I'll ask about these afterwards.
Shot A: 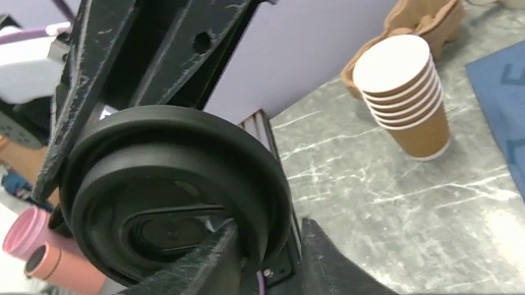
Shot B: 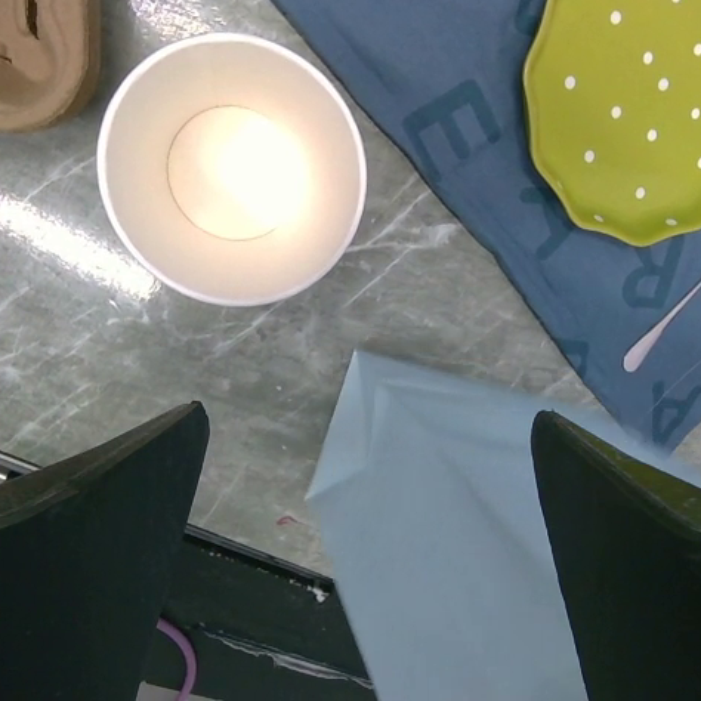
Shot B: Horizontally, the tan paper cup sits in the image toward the left.
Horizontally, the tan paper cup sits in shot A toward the right.
